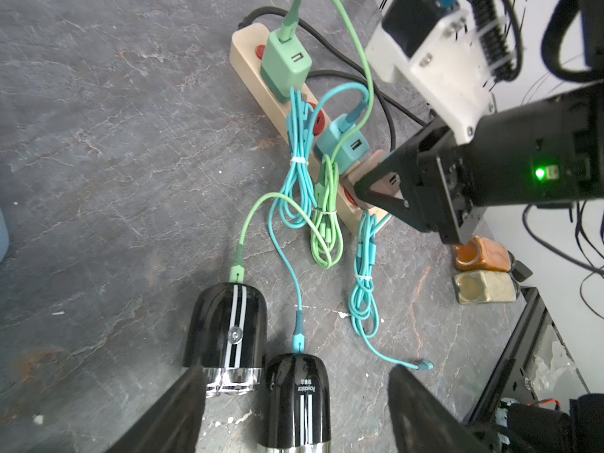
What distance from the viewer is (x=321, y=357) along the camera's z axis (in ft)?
0.78

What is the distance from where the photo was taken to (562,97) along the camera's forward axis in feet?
0.44

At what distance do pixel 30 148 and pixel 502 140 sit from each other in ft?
0.99

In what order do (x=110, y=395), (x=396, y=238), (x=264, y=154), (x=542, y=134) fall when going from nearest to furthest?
(x=542, y=134)
(x=110, y=395)
(x=264, y=154)
(x=396, y=238)

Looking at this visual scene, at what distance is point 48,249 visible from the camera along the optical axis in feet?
0.53

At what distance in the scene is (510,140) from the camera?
0.14 meters

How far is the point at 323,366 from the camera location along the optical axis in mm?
206

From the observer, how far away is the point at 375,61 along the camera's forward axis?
0.17 meters

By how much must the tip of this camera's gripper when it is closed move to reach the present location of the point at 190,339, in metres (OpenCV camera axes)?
(-0.072, 0.019, 0.071)

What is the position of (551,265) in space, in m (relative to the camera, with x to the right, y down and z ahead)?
(0.479, 0.070, 0.492)

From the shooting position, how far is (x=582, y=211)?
1.456 feet

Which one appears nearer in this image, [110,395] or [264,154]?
[110,395]

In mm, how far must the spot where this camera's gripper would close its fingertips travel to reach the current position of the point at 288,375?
107

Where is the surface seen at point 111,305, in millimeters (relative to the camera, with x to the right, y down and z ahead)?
(-129, 50, 169)

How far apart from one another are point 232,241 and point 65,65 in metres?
0.18

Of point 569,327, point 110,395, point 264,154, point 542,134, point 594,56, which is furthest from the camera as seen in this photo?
point 569,327

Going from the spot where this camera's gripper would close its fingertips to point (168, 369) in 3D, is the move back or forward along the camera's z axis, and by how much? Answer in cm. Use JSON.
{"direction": "forward", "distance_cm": 8.0}

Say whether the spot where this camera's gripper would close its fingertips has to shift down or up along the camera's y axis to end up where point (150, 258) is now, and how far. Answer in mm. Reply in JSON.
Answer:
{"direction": "up", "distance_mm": 29}

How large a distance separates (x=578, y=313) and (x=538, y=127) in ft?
1.85

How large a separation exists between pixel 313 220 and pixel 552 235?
514 millimetres

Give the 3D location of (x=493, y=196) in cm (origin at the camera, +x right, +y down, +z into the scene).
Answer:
(12.1, -1.8, 16.1)

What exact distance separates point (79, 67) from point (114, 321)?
192 millimetres

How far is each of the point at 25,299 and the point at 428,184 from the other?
257 millimetres

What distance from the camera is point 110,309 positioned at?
0.550ft

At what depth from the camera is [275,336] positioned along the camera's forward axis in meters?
0.22

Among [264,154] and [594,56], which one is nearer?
[594,56]
